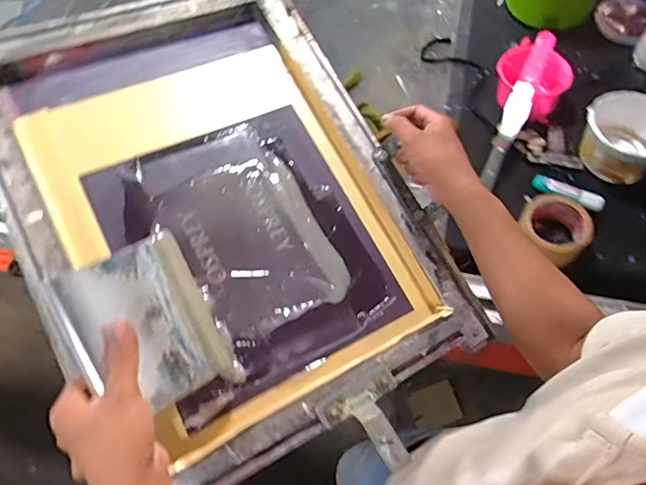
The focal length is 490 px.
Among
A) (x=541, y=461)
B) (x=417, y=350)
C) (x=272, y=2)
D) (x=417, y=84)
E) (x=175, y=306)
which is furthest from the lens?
(x=417, y=84)

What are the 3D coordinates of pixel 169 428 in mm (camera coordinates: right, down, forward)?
(-143, 175, 476)

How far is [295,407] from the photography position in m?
0.480

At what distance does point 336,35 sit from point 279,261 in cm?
63.4

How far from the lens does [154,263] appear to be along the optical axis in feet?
1.475

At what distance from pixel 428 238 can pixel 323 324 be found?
159 mm

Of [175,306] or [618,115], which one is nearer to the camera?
[175,306]

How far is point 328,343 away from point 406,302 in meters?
0.102

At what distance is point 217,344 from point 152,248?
0.106 m

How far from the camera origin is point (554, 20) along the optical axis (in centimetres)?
91.8

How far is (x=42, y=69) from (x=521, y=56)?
69.7 centimetres

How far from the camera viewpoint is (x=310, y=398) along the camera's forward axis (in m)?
0.481

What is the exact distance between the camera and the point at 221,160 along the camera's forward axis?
601 mm

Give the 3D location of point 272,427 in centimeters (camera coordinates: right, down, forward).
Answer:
(-4.7, 17.5, 47.2)

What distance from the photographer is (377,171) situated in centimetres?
58.7

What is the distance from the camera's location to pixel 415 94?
2.934 feet

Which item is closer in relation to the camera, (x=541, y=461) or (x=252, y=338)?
(x=541, y=461)

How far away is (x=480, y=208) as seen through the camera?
0.500m

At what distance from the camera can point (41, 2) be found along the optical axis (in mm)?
1100

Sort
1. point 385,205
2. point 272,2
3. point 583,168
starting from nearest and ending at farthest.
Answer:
point 385,205 < point 272,2 < point 583,168

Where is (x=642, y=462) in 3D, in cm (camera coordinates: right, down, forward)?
(14.0, 9.6, 20.5)

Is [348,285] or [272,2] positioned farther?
[272,2]

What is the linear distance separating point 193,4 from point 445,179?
401mm
